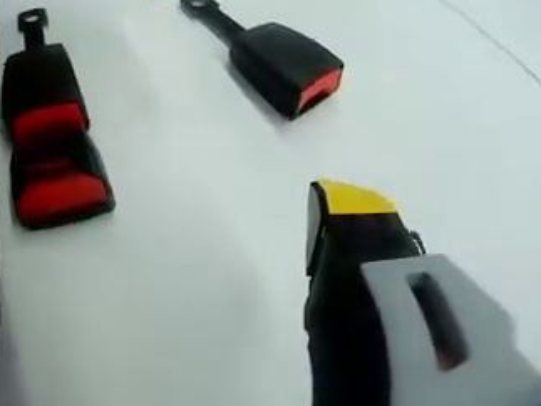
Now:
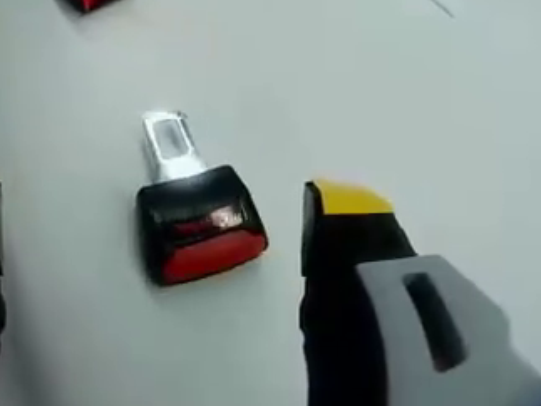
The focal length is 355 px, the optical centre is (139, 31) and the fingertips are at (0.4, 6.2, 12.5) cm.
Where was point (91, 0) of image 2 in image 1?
[302, 105]
